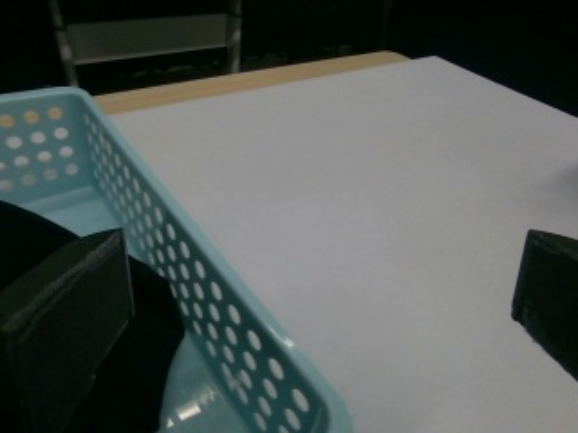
### Work out how far the basket wall near 176,244 is from the point at 492,211. Measure in meters. Round it. Answer in JSON.
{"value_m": 0.32}

### The point at 456,235 is how far from the point at 244,29 in meters? Round it. Answer in JSON.
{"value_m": 2.27}

### what is distance of the basket wall near 176,244 to the camera
Measure in meters. Round it. Answer in JSON.
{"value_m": 0.20}

### Give me the direct distance from the point at 112,184 to the point at 569,390. Measure in meters. Round it. Answer in JSON.
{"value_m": 0.33}

### Distance of the point at 569,390 from the lens in meters? Round it. Answer in JSON.
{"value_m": 0.25}

